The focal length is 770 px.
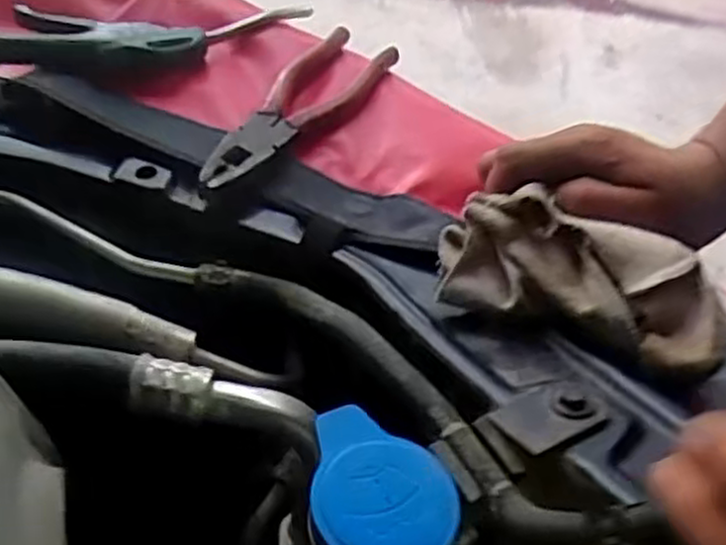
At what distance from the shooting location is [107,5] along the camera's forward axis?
0.53 metres

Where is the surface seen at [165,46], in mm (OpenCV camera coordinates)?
(-123, -140, 475)

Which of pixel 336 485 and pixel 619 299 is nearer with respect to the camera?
pixel 336 485

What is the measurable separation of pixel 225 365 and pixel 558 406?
0.16m

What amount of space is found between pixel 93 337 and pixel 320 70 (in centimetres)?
23.8

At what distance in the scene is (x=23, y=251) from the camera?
416mm

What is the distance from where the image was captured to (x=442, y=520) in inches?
10.05

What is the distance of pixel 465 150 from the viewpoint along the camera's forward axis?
461 mm

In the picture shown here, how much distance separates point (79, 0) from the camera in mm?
535

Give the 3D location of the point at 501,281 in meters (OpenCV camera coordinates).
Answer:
(0.062, 0.004, 0.349)

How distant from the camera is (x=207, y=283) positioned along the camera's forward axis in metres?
0.38

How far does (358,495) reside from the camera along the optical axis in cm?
26.2

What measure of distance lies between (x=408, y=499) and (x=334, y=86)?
0.32m

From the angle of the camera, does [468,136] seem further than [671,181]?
Yes

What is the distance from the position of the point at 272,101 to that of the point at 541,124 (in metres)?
1.93

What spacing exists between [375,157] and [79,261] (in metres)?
0.18

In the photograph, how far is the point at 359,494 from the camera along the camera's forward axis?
10.33 inches

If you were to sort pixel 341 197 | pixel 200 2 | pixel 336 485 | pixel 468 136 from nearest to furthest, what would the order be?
1. pixel 336 485
2. pixel 341 197
3. pixel 468 136
4. pixel 200 2

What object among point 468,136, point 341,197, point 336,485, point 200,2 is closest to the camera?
point 336,485

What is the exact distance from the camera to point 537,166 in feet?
1.26

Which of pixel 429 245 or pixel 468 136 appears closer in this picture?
pixel 429 245

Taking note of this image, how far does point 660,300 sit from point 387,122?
216 mm

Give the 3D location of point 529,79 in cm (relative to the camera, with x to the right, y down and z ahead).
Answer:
(50.9, -59.0, 236.2)
